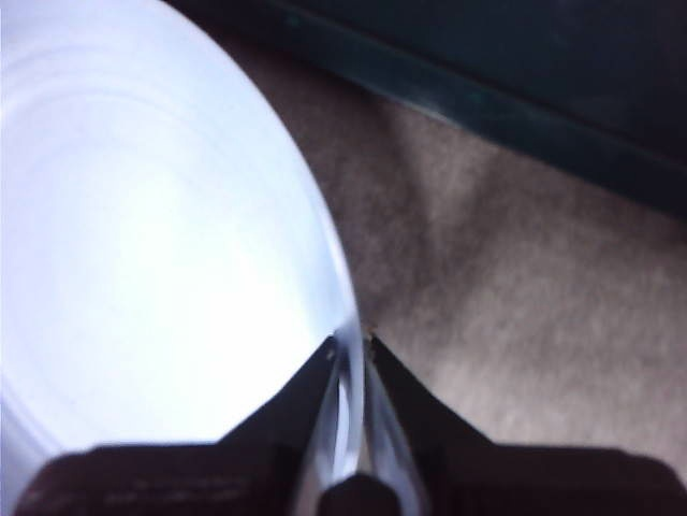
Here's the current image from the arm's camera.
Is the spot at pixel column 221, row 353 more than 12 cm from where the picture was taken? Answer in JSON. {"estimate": true}
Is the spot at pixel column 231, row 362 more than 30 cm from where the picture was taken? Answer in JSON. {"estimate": false}
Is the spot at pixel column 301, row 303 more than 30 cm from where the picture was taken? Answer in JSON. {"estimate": false}
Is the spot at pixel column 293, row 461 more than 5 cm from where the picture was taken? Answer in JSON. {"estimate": true}
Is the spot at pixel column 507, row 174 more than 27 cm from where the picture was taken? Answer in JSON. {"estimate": false}
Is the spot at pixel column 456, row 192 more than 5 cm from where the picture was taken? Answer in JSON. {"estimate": true}
